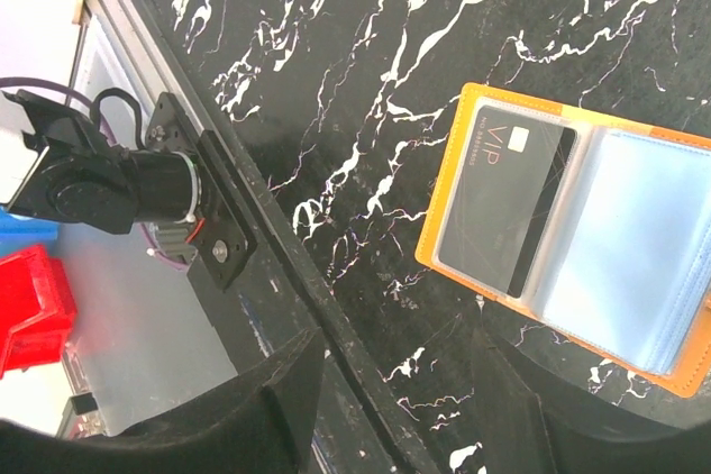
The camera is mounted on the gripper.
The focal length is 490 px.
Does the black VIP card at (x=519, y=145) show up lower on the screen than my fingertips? no
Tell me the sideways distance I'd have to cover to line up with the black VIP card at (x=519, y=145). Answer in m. 0.060 m to the right
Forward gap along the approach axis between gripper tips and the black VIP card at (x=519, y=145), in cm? about 11.7 cm
